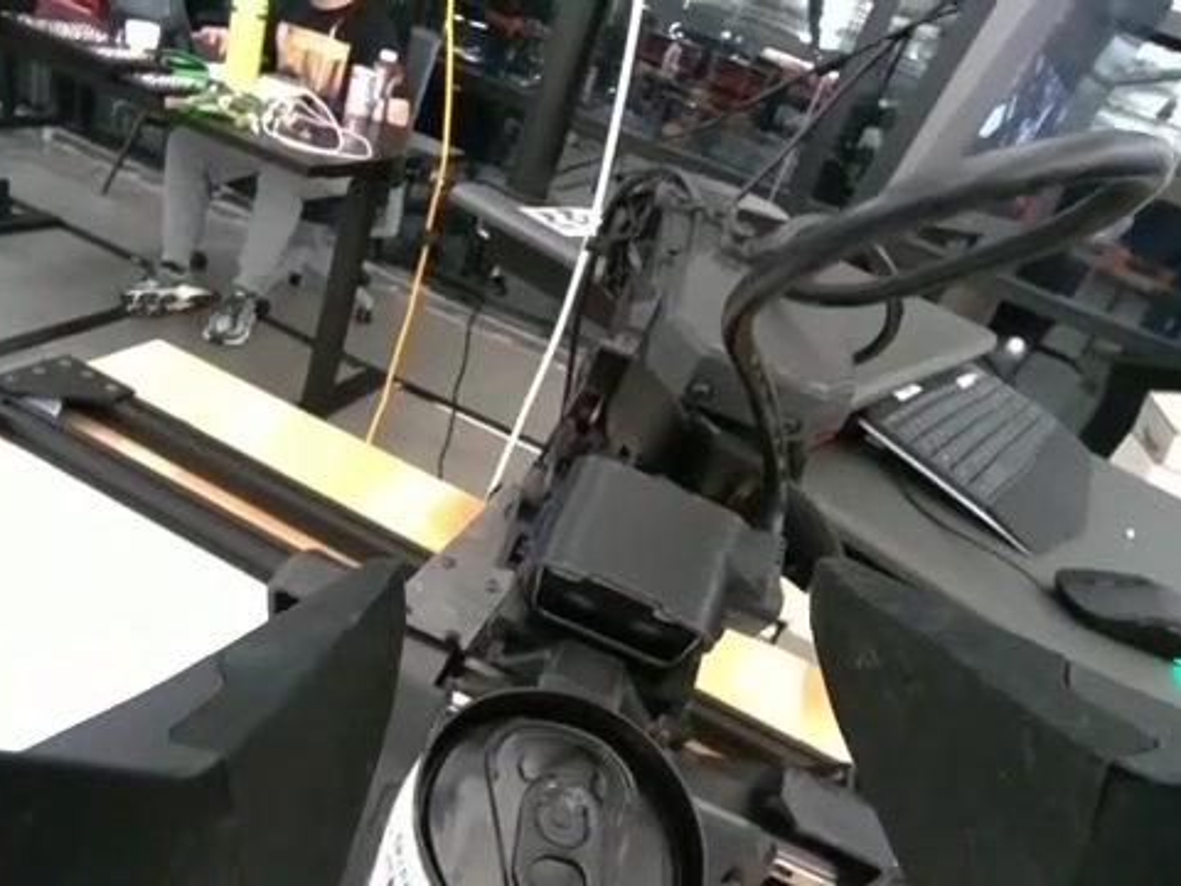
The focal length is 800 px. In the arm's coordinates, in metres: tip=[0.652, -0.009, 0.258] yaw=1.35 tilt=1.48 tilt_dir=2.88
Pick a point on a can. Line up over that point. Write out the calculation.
Can: pixel (542, 801)
Where the gripper would land: (471, 867)
Error right in the image ≈ 0.011 m
Error up in the image ≈ 0.013 m
Image right, in the arm's axes = (cos(yaw), sin(yaw)) = (cos(1.35), sin(1.35)) = (0.219, 0.976)
Image up, in the arm's axes = (-sin(yaw), cos(yaw)) = (-0.976, 0.219)
Move = error right × image right + error up × image up = 0.011 × (0.219, 0.976) + 0.013 × (-0.976, 0.219) = (-0.010, 0.014) m
Goal = tip + move = (0.652, -0.009) + (-0.010, 0.014) = (0.642, 0.005) m
Distance to move = √((-0.010)² + 0.014²) = 0.017 m
Lined up before moving (within 0.02 m)? 0.017 < 0.02, so yes
